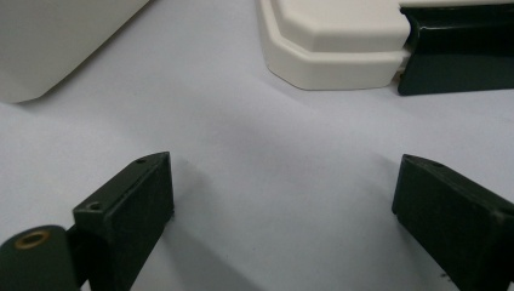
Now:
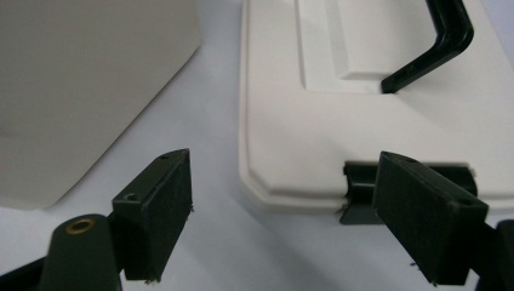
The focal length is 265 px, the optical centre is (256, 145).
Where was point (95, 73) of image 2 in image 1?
out of view
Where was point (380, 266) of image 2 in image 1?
[459, 135]
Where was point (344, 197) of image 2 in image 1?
[404, 47]
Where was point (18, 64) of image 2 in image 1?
out of view
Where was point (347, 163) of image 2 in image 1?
[402, 5]
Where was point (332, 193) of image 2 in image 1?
[391, 36]
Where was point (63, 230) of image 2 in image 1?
on the gripper
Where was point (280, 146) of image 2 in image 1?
out of view
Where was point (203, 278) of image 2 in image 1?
[236, 166]
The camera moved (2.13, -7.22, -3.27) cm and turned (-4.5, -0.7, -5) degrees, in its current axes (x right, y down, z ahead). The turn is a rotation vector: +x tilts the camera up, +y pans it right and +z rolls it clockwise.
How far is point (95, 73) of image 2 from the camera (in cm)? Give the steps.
Match in image 1: out of view, so can't triangulate
Depth ≈ 12.6 cm
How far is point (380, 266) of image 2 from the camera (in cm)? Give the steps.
Match in image 1: (459, 135)
Lens distortion: small
Corrected for the turn = (459, 135) rotated by (4.5, 0.7, 5) degrees = (466, 132)
Shift in y = 132 − 266 = -134 px
Pixels from centre = 132 − 145 = -13 px
Depth = (focal length × move down − pixels from centre × move ahead) / shift = (265 × (-7.22) − (-13) × (-3.27)) / (-134) = (-1913.3 − 42.51) / (-134) = -1955.81 / (-134) = 14.6 cm
